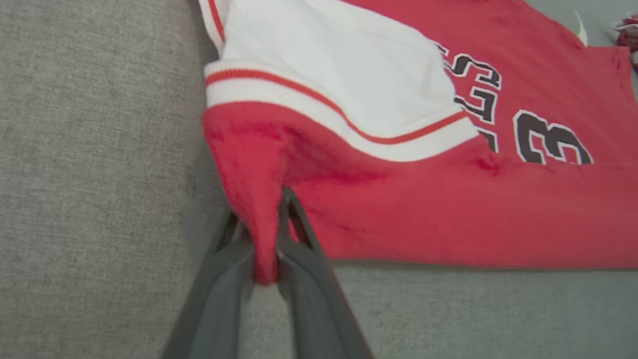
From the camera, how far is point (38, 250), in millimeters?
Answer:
About 107 millimeters.
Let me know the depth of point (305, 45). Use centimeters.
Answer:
About 14.7 centimeters.
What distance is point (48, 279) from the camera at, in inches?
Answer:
About 4.2 inches.
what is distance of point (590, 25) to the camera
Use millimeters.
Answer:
About 455 millimeters.
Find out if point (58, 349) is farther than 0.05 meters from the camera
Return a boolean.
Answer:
True
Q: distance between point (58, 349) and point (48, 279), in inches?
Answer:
About 0.8 inches.
